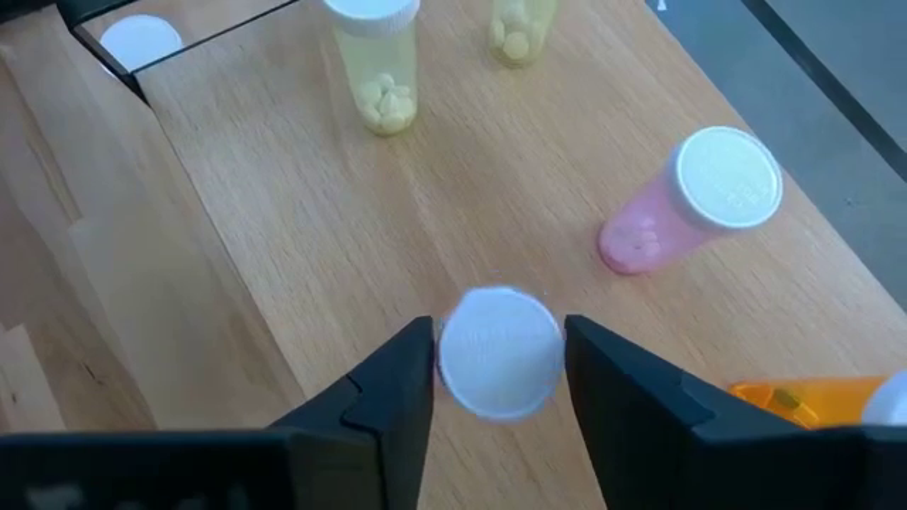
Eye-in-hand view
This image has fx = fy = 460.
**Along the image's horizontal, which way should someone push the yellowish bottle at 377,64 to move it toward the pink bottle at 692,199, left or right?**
right

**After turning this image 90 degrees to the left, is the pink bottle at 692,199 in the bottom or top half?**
top

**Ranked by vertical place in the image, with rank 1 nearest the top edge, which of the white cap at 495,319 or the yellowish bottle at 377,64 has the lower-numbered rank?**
the yellowish bottle

